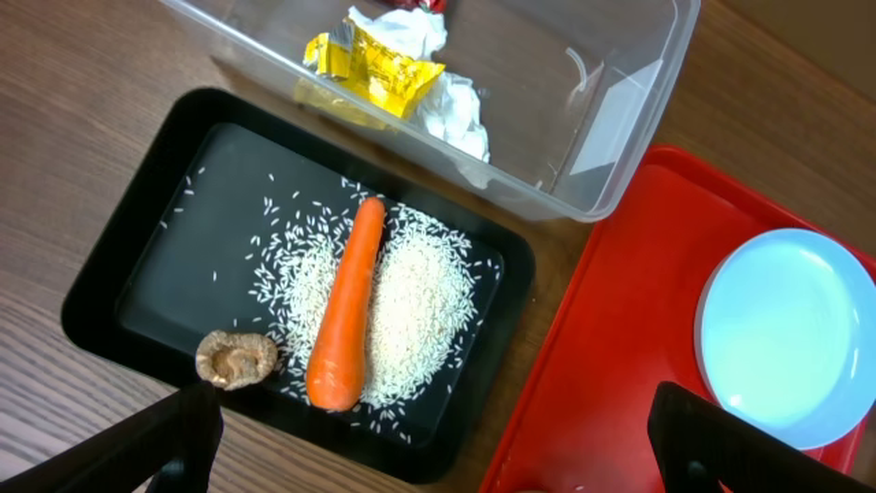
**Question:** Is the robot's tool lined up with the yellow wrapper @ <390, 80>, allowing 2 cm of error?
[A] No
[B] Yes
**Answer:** A

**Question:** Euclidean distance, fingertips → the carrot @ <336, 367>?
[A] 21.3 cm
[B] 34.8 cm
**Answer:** A

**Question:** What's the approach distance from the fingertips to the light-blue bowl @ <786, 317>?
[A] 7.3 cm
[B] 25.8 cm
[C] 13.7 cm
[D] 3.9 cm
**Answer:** B

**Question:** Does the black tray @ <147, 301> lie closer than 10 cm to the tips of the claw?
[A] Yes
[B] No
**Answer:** B

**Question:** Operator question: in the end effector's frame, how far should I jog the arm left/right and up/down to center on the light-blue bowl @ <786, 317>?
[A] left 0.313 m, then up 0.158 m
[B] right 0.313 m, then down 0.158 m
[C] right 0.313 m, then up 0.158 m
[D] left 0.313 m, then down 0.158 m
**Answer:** B

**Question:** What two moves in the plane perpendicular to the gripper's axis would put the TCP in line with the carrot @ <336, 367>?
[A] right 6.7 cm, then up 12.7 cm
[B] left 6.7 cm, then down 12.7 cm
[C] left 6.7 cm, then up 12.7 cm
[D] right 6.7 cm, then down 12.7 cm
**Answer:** B

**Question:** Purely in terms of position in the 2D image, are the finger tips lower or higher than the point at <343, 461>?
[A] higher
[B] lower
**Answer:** A

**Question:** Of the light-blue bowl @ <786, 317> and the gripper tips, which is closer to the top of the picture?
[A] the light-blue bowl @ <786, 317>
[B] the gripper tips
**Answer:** A

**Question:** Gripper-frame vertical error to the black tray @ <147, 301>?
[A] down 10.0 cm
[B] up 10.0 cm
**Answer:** A

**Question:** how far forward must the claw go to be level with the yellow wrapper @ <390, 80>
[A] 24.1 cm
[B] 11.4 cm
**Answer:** A

